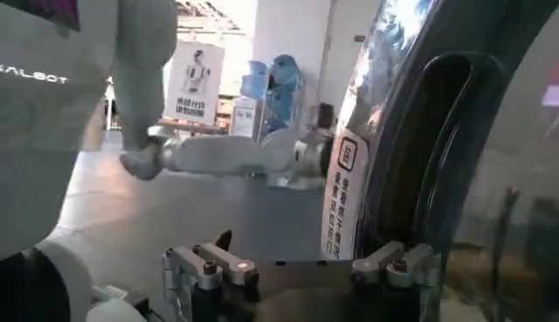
### Where along the depth axis is the spot at pixel (367, 288), counting from the camera? Tell me briefly.
It's roughly 12.8 cm from the lens.

